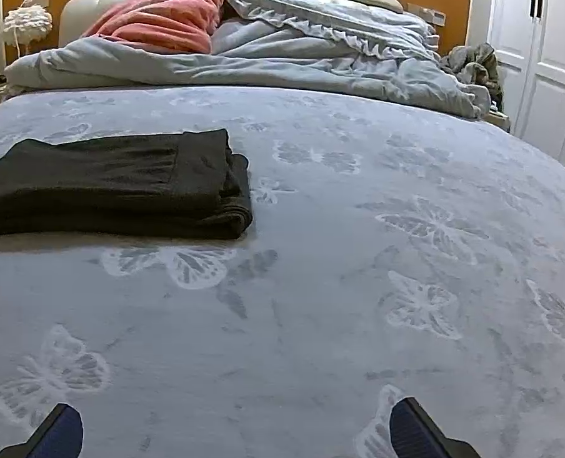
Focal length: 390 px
Along the camera's viewing axis, the pants at 104,186 are thirty centimetres out.
The camera sees point 19,37 at a depth of one hundred fifty-one centimetres.
Comparing point 479,417 with point 476,155, the object at greater depth is point 476,155.
The camera's distance to point 228,360 comes out to twenty centimetres.
A string stretched from point 251,426 to the pants at 104,186 would measure twenty-three centimetres.
